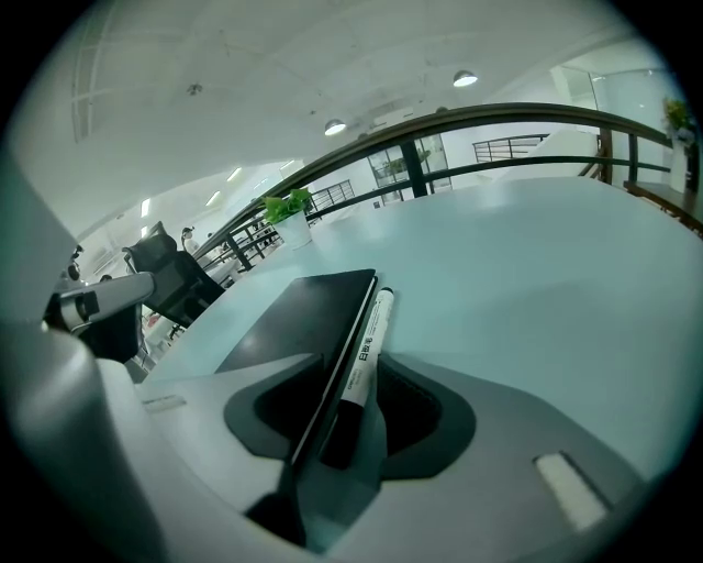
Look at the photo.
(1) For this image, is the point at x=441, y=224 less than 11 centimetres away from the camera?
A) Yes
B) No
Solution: B
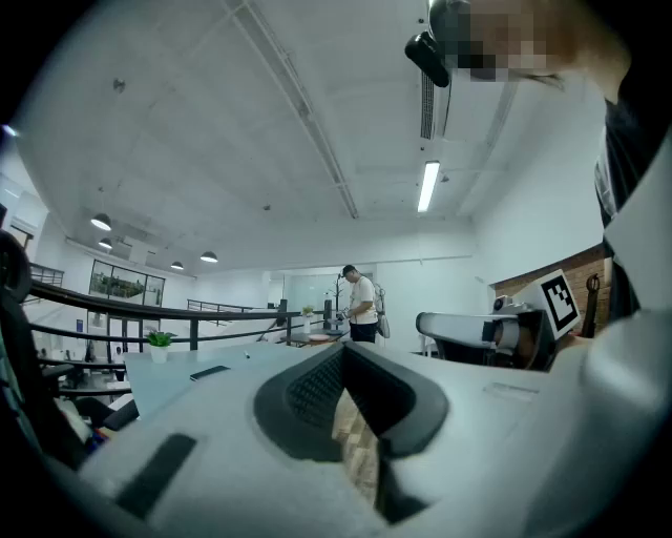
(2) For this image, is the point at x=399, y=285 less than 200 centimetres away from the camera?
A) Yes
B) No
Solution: B
